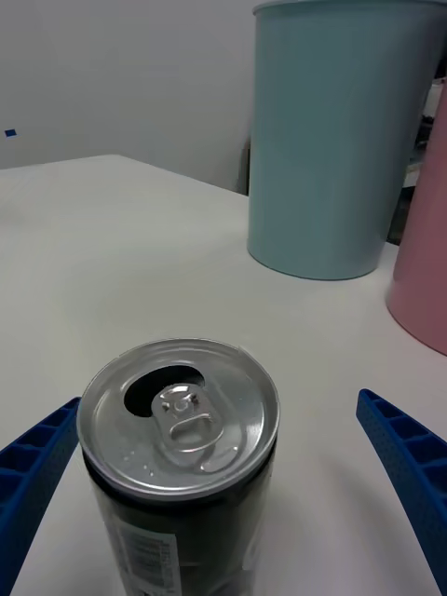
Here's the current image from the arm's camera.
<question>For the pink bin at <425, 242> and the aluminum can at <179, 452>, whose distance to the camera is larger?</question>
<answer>the pink bin</answer>
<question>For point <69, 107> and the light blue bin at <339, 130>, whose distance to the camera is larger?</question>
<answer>point <69, 107></answer>
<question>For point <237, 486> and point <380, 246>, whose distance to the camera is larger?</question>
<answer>point <380, 246></answer>
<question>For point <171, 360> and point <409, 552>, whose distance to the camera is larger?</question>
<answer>point <409, 552></answer>
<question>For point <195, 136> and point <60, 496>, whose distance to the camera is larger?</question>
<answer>point <195, 136></answer>
